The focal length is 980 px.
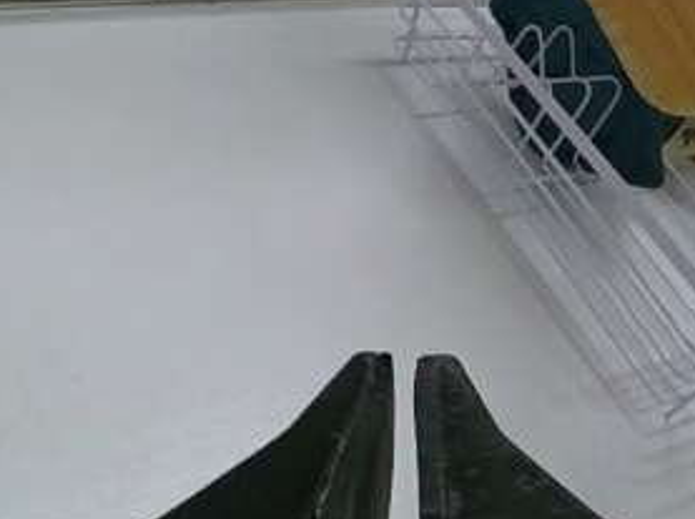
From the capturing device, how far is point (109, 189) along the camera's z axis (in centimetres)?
60.5

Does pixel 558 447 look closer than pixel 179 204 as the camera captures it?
Yes

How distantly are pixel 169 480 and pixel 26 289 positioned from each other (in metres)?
0.14

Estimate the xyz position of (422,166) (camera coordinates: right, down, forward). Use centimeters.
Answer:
(5.5, -6.7, 70.5)

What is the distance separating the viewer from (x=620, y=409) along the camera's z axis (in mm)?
590

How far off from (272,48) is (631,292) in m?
0.33

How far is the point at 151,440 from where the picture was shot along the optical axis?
1.612 feet

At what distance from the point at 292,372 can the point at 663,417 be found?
0.23 m

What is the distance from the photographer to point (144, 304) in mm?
549

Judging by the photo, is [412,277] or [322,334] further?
[412,277]

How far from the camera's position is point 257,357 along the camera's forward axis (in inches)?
21.39

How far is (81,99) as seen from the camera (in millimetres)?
658

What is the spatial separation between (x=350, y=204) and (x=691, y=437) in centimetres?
26.4

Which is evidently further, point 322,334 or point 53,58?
point 53,58

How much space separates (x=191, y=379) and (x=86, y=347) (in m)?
0.06

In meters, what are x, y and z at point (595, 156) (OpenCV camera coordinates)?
(0.152, -0.063, 0.588)

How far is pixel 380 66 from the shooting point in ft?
2.57

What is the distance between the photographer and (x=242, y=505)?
0.09 meters

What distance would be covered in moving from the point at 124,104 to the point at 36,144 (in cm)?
7.3

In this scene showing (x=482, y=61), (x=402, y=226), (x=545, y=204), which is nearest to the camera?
(x=402, y=226)

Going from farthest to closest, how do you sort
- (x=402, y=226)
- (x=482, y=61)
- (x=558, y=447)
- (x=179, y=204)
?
(x=482, y=61) → (x=402, y=226) → (x=179, y=204) → (x=558, y=447)

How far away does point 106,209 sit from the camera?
1.946ft

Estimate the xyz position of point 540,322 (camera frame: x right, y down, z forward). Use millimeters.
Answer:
(125, 40, 625)
